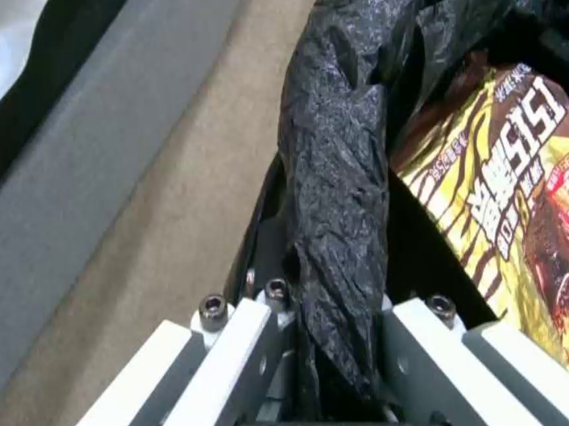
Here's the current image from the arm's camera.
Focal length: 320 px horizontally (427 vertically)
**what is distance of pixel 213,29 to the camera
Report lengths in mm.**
Around 572 mm.

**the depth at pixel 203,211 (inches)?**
Roughly 19.7 in.

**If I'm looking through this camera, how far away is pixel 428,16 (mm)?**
Looks like 139 mm.

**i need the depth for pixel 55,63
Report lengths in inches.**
Somewhere near 12.0 in.

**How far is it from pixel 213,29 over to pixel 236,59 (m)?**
Estimated: 0.073 m.

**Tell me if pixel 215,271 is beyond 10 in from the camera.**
Yes.

